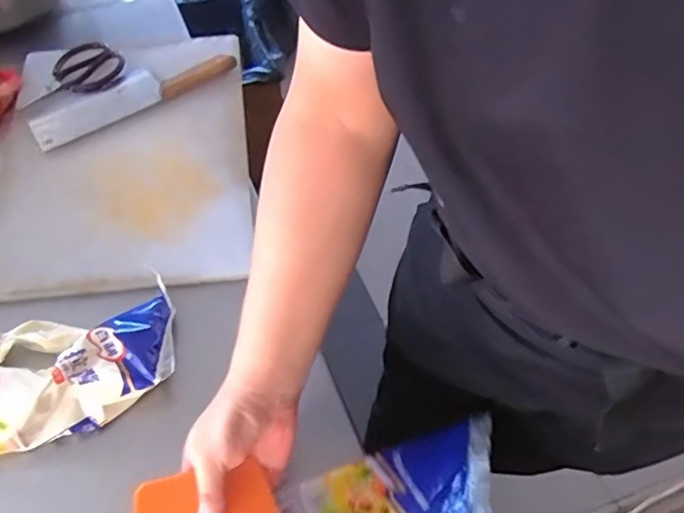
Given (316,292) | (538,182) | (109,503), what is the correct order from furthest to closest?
(109,503), (316,292), (538,182)

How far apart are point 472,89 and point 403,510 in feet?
1.263

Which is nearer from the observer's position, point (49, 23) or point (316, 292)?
point (316, 292)

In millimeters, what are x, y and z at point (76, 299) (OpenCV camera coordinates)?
(-314, 51, 629)

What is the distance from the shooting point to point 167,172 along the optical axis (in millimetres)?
744

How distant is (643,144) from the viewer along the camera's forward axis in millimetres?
243

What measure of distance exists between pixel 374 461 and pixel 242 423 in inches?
6.16

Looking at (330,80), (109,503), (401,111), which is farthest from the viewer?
(109,503)

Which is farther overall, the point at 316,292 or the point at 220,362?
the point at 220,362

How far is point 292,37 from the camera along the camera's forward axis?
2201mm

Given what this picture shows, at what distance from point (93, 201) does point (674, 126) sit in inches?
25.87

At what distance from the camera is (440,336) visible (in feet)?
2.238

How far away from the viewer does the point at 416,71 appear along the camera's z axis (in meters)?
0.308

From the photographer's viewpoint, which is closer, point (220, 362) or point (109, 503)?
point (109, 503)

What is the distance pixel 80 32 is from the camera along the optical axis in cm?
91.7

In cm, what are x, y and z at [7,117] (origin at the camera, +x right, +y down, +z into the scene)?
(-50.1, -20.6, 80.0)

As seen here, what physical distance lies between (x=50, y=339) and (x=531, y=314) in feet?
1.587

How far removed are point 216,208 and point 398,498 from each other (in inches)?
16.05

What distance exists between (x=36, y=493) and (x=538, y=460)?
648mm

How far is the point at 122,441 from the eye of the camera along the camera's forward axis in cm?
56.4

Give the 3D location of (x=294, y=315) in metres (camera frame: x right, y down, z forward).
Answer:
(-0.041, 0.050, 0.464)

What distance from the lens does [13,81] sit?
80.9 centimetres

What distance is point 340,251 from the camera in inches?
18.45
